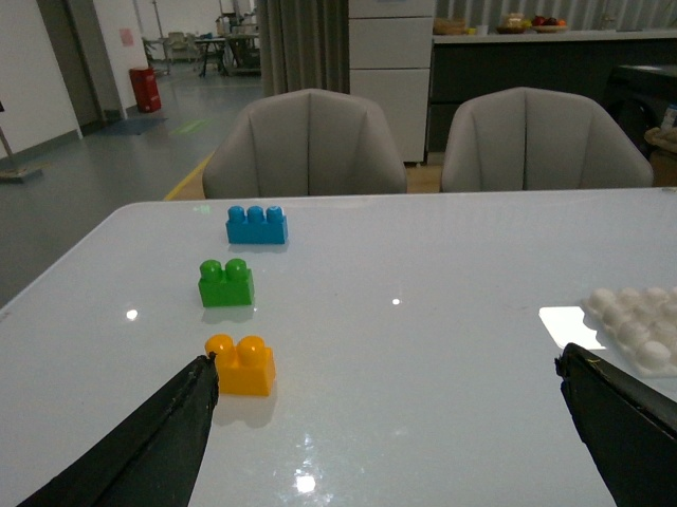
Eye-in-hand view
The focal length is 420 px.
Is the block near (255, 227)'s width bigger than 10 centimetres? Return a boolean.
false

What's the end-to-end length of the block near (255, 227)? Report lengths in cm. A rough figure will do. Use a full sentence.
A ruler laid along the block near (255, 227) would read about 10 centimetres.

